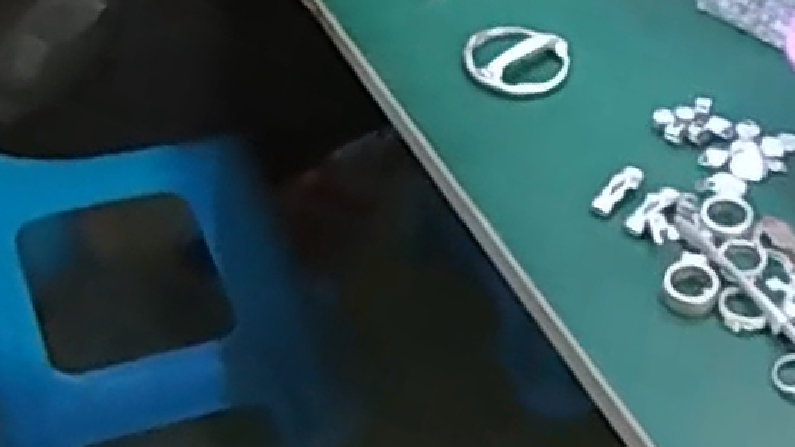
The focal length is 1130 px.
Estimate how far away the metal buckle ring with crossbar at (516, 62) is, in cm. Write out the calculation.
Edge pixels: (461, 52), (569, 73)
Actual size ≈ 6.5 cm
Size in the image = √((569 - 461)² + (73 - 52)²) = 110 px
Depth = focal length · actual size / size in the image = 1130 · 6.5 / 110 = 66.8 cm
